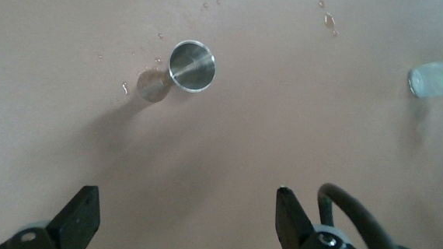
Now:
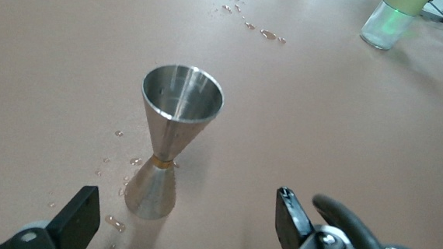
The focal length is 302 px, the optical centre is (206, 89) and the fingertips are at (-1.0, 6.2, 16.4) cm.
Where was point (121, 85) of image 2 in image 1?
out of view
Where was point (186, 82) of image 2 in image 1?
[204, 58]
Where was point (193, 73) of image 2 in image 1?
[210, 58]
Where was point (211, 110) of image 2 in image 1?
[202, 86]
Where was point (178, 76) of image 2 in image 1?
[200, 50]
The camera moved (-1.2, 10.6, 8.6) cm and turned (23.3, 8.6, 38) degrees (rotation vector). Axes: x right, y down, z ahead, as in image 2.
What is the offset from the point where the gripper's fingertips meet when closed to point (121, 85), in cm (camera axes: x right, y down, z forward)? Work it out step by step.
Match in image 1: out of view, so can't triangulate
Depth by eye ≈ 32.9 cm
Right of the camera = (x - centre x) · depth / focal length = (121 - 206) · 32.9 / 302 = -9.3 cm
Down from the camera = (y - centre y) · depth / focal length = (85 - 89) · 32.9 / 302 = -0.4 cm
From the fingertips = (right, down, depth) - fingertips = (-9.3, -0.4, 32.9) - (-1.0, 6.2, 16.4) = (-8.3, -6.6, 16.5) cm
Is that point where the fingertips would close? no
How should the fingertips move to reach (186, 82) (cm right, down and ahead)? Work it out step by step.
Match in image 1: (204, 58)
Lens distortion: small
Corrected for the turn = (204, 58) rotated by (-23.3, -8.6, -38) degrees = (182, 199)
Shift in y = 199 - 82 = 117 px
Pixels from centre = 199 - 89 = 110 px
Depth = (focal length · move down - pixels from centre · move ahead) / shift = (302 · 10.6 - 110 · 8.6) / 117 = (3201.2 - 946) / 117 = 2255.2 / 117 = 19.3 cm
Right of the camera = (x - centre x) · depth / focal length = (186 - 206) · 19.3 / 302 = -1.3 cm
Down from the camera = (y - centre y) · depth / focal length = (82 - 89) · 19.3 / 302 = -0.4 cm
From the fingertips = (right, down, depth) - fingertips = (-1.3, -0.4, 19.3) - (-1.0, 6.2, 16.4) = (-0.3, -6.6, 2.9) cm
Is that point where the fingertips would close? no
